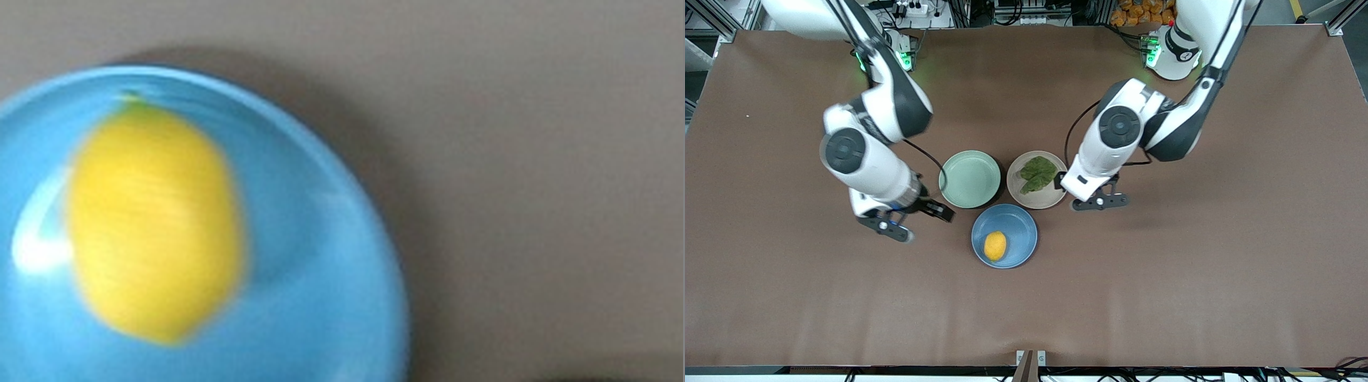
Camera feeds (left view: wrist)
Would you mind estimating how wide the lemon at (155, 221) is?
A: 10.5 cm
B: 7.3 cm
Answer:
B
